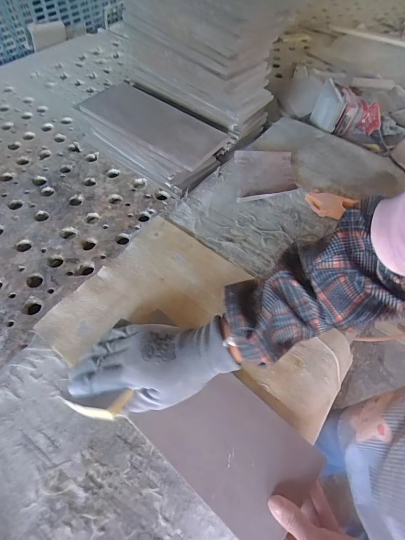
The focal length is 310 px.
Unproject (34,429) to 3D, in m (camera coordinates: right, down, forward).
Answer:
(-0.195, 0.185, 0.361)

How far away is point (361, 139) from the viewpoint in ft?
2.44

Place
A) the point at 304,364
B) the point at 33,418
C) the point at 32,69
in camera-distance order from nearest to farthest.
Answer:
the point at 33,418 → the point at 304,364 → the point at 32,69

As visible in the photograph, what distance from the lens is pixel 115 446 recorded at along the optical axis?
0.36 metres

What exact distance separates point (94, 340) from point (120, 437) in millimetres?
126

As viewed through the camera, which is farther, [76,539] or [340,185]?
[340,185]

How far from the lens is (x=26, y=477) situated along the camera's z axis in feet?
1.10

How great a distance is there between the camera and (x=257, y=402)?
381 mm

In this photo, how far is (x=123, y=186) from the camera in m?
0.65

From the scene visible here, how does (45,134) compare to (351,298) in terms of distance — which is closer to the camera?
(351,298)

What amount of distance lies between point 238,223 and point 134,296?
22.7 cm

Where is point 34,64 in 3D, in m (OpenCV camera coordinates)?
(-0.475, -0.581, 0.881)

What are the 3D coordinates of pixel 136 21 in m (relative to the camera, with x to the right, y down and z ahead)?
(-0.131, -0.494, 0.621)

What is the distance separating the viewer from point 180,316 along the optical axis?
0.45 meters

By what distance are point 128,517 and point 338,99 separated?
0.80m

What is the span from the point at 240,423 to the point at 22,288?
1.300ft

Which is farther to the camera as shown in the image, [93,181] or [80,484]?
[93,181]

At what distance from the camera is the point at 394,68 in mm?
910

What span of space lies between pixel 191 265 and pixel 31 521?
0.36 meters

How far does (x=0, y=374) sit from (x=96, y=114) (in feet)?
1.60

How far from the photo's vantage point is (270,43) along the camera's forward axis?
558 millimetres

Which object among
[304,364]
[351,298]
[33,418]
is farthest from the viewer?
[304,364]

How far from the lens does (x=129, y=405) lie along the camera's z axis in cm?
33.6
